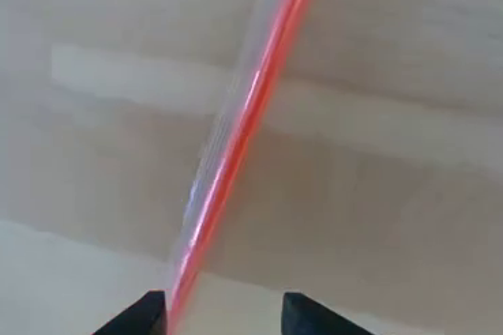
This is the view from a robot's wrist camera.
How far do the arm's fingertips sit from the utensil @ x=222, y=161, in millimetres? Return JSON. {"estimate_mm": 42}
